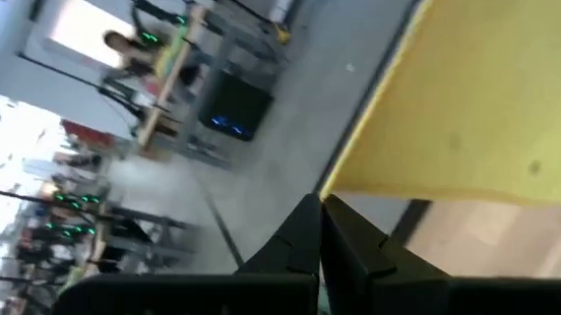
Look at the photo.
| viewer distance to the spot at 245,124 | 294 cm. |
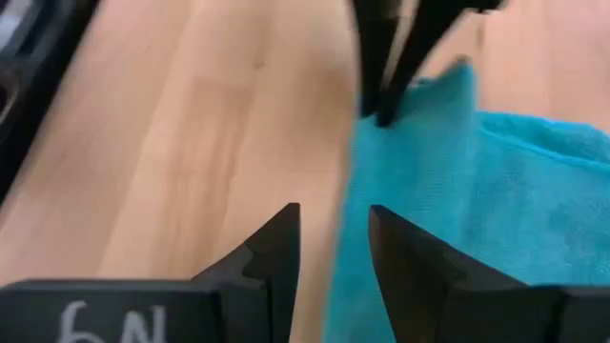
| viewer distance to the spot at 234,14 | 18 cm. |
